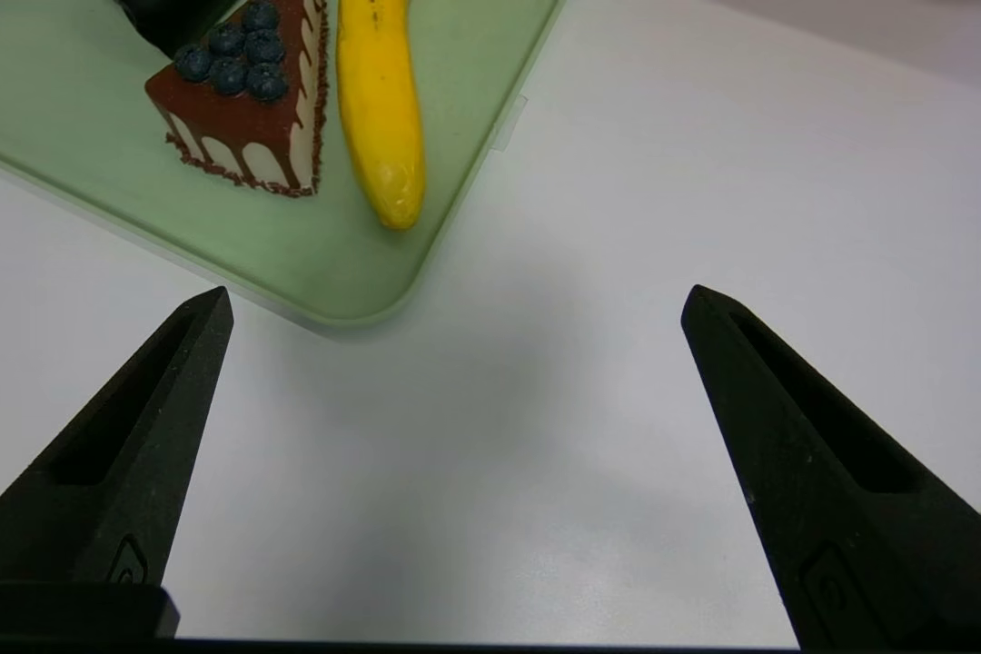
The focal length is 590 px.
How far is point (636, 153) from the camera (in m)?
0.27
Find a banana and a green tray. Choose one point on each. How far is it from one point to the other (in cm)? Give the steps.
Banana: at (373, 55), depth ≈ 24.2 cm
Green tray: at (18, 74), depth ≈ 29.9 cm
Difference across the image ≈ 18.6 cm
Depth difference = 29.9 - 24.2 = 5.7 cm
Total distance = √(difference across the image² + depth difference²) = √(18.6² + 5.7²) = 19.5 cm
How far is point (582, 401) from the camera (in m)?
0.24
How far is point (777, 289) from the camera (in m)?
0.25
